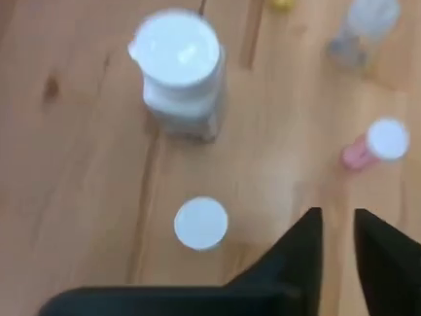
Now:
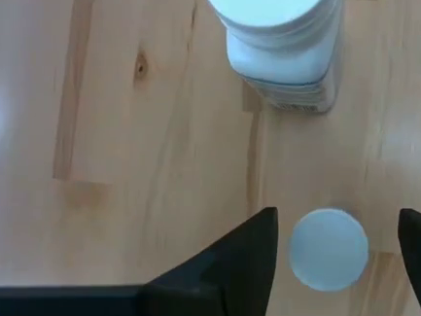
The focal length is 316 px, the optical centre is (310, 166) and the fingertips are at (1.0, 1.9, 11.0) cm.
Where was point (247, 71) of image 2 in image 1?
[158, 108]
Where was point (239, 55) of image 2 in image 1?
[153, 97]
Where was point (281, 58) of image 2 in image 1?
[182, 102]
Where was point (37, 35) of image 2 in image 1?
out of view
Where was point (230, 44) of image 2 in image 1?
[147, 88]
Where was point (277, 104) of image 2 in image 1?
[173, 133]
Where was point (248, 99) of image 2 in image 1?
[148, 126]
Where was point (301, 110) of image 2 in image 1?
[191, 138]
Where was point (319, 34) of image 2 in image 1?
[208, 89]
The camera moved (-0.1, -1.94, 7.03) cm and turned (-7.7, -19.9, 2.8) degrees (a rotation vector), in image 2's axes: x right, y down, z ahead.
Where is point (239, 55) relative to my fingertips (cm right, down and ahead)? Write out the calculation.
Same point in image 1: (153, 97)
Lens distortion: small, but the shift is too small to rely on once the turn is undone
Depth ≈ 10.2 cm
Right of the camera = (x − centre x) × depth ÷ focal length = (239 − 310) × 10.2 ÷ 316 = -2.3 cm
Down from the camera = (y − centre y) × depth ÷ focal length = (55 − 166) × 10.2 ÷ 316 = -3.6 cm
From the fingertips = (right, down, depth) − fingertips = (-2.3, -3.6, 10.2) − (1.0, 1.9, 11.0) = (-3.3, -5.5, -0.8) cm
If I closed now, would that point be between the fingertips? no
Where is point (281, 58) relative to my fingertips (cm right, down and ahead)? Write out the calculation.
Same point in image 1: (182, 102)
Lens distortion: small, but the shift is too small to rely on once the turn is undone
Depth ≈ 9.8 cm
Right of the camera = (x − centre x) × depth ÷ focal length = (281 − 310) × 9.8 ÷ 316 = -0.9 cm
Down from the camera = (y − centre y) × depth ÷ focal length = (58 − 166) × 9.8 ÷ 316 = -3.3 cm
From the fingertips = (right, down, depth) − fingertips = (-0.9, -3.3, 9.8) − (1.0, 1.9, 11.0) = (-1.9, -5.2, -1.2) cm
If I closed now, would that point be between the fingertips? no
